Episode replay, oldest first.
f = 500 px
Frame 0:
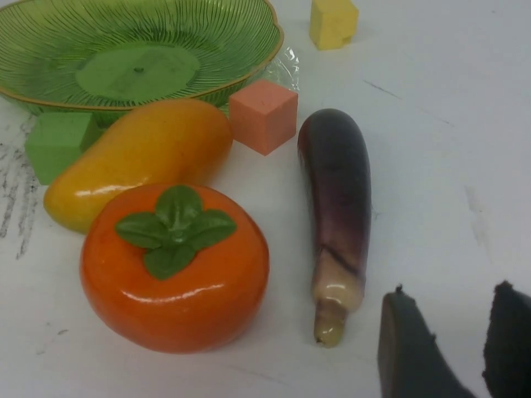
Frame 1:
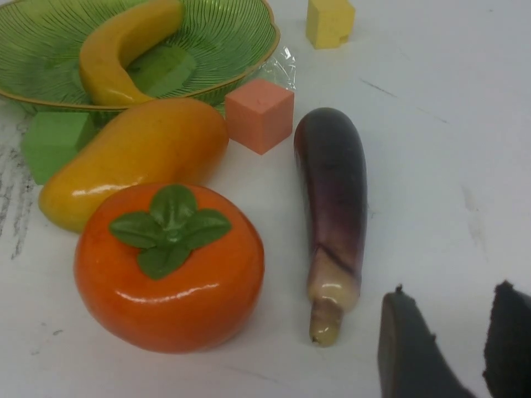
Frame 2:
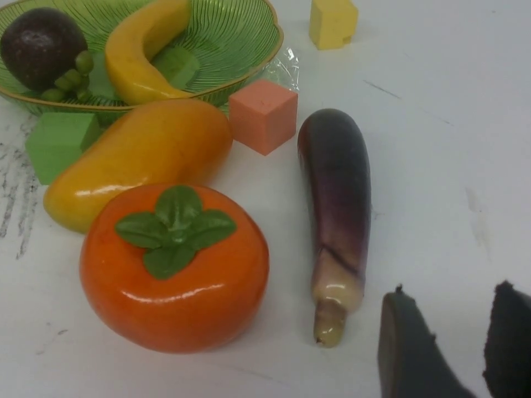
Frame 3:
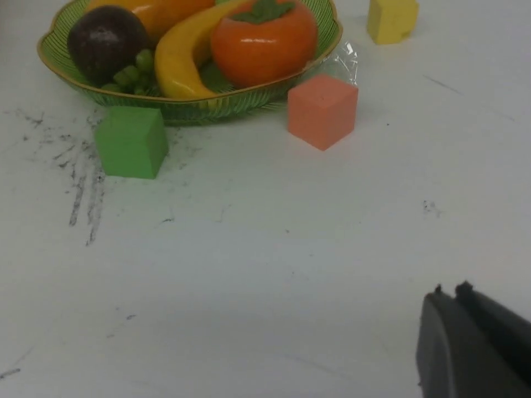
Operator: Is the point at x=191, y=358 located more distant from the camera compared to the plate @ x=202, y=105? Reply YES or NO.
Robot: NO
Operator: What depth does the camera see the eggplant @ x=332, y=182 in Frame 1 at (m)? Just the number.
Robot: 0.281
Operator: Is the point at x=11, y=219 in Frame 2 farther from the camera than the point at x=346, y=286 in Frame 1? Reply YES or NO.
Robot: YES
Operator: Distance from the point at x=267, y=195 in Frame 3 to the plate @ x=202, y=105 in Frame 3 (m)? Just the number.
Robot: 0.086
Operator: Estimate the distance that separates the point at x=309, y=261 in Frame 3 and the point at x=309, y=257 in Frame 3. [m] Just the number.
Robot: 0.003
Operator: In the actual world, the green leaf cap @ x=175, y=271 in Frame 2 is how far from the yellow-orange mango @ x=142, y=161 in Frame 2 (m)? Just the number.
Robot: 0.088
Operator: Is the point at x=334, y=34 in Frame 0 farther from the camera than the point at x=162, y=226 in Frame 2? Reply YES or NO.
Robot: YES
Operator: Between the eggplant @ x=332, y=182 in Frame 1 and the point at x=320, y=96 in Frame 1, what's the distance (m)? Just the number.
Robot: 0.164
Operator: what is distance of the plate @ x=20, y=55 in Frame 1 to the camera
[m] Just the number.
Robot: 0.435
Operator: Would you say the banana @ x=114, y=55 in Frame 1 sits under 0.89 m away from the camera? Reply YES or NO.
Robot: YES
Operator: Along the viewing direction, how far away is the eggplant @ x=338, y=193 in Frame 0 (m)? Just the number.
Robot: 0.277
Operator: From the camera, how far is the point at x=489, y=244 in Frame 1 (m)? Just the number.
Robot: 0.300
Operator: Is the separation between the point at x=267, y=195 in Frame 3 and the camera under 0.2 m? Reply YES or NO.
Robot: NO
